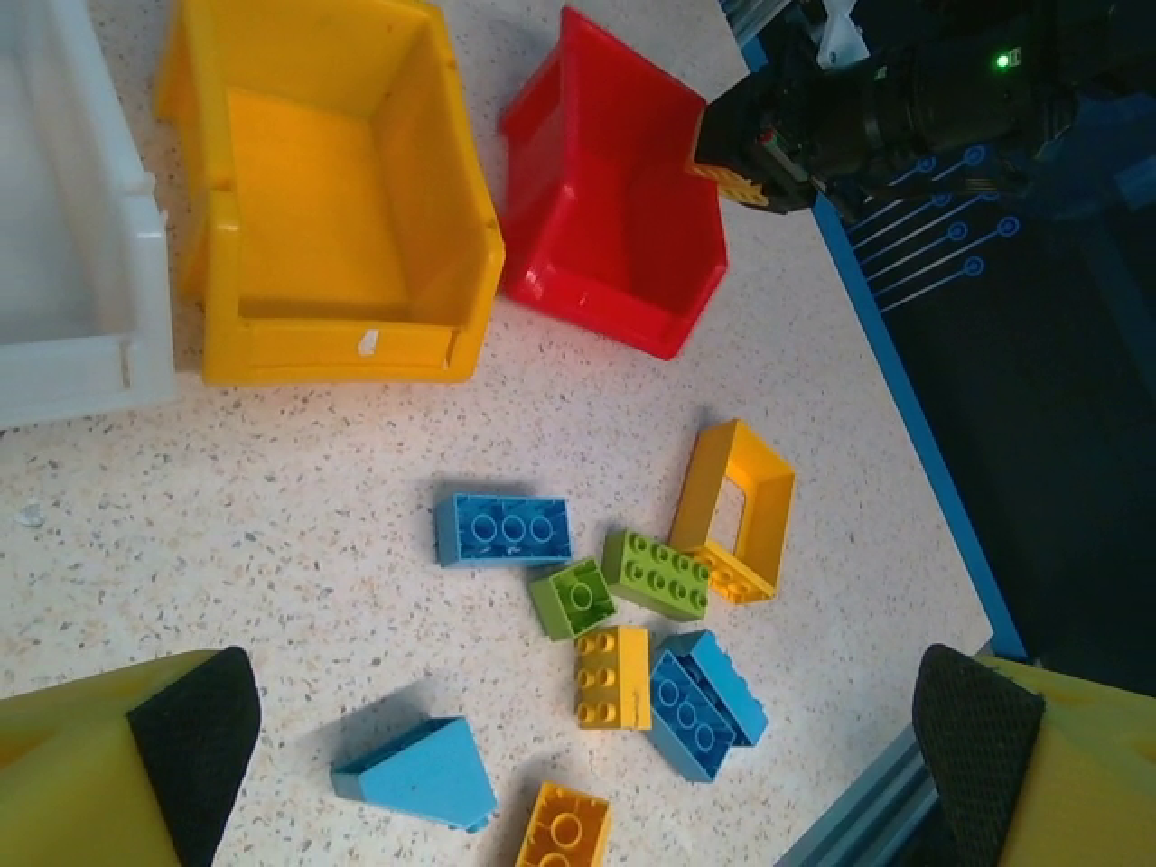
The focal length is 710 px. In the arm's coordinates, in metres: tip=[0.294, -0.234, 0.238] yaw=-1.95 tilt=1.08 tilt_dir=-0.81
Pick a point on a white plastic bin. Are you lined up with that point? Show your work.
White plastic bin: pixel (58, 316)
Where the gripper would land if lowered straight down: (214, 740)
Error right in the picture ≈ -0.089 m
Error up in the picture ≈ 0.148 m
Picture right, in the arm's axes = (cos(yaw), sin(yaw)) = (cos(-1.95), sin(-1.95)) = (-0.370, -0.929)
Picture up, in the arm's axes = (-sin(yaw), cos(yaw)) = (0.929, -0.370)
Move = error right · picture right + error up · picture up = -0.089 · (-0.370, -0.929) + 0.148 · (0.929, -0.370) = (0.170, 0.028) m
Target = tip + move = (0.294, -0.234) + (0.170, 0.028) = (0.464, -0.206) m
Distance to move = √(0.170² + 0.028²) = 0.172 m
Lined up (within 0.02 m)? 0.172 ≥ 0.02, so no
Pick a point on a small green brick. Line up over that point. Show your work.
Small green brick: pixel (660, 578)
Where the gripper would land if lowered straight down: (214, 740)
Error right in the picture ≈ 0.202 m
Error up in the picture ≈ 0.087 m
Picture right, in the arm's axes = (cos(yaw), sin(yaw)) = (cos(-1.95), sin(-1.95)) = (-0.370, -0.929)
Picture up, in the arm's axes = (-sin(yaw), cos(yaw)) = (0.929, -0.370)
Move = error right · picture right + error up · picture up = 0.202 · (-0.370, -0.929) + 0.087 · (0.929, -0.370) = (0.006, -0.220) m
Target = tip + move = (0.294, -0.234) + (0.006, -0.220) = (0.300, -0.454) m
Distance to move = √(0.006² + (-0.220)²) = 0.220 m
Already lined up (within 0.02 m)? 0.220 ≥ 0.02, so no
